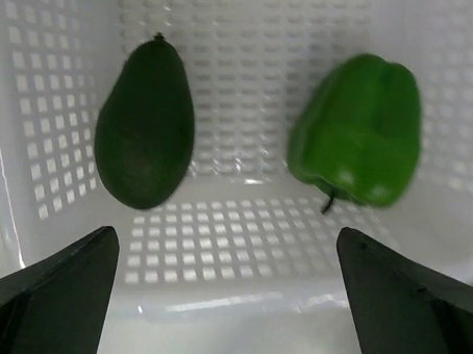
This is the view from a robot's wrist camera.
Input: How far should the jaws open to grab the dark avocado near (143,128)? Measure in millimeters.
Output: 55 millimeters
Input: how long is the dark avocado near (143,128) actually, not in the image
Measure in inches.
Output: 4.1 inches
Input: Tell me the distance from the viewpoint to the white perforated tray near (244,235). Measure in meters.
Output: 0.254 meters
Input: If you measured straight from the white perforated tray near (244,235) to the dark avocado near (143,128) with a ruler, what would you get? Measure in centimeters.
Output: 9.0 centimeters
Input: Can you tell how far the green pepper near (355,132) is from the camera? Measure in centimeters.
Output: 22.9 centimeters
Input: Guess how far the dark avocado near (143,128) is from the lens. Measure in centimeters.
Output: 22.4 centimeters
